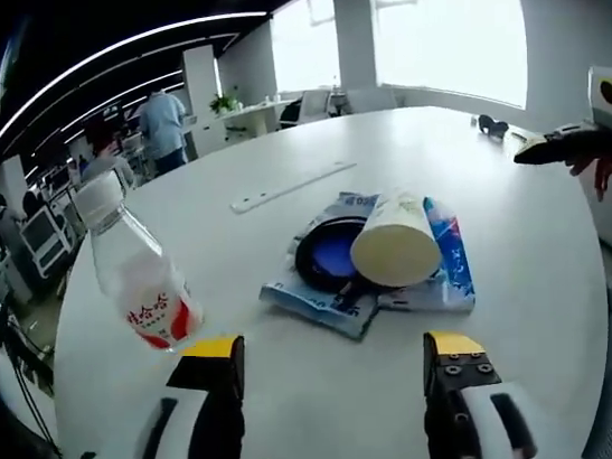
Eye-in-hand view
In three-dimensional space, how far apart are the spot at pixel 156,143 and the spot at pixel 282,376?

Close to 8.6 feet.

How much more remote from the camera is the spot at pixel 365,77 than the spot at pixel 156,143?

The gap is 1.4 feet.

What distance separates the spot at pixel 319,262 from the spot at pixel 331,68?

I'd say 11.3 feet.

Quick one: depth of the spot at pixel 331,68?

Depth: 9.1 feet.

